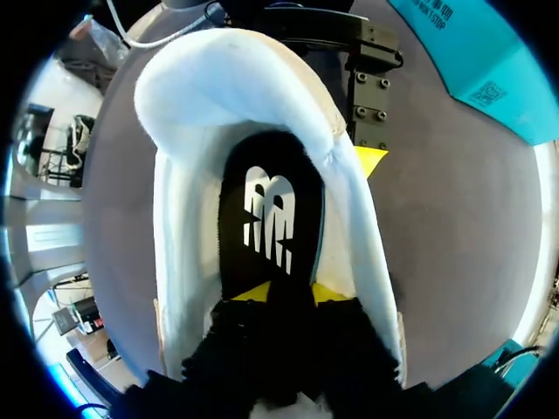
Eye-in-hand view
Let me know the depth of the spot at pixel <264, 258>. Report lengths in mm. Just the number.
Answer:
102
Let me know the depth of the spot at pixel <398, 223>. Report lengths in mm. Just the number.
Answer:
127
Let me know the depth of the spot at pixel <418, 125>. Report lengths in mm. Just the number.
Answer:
123
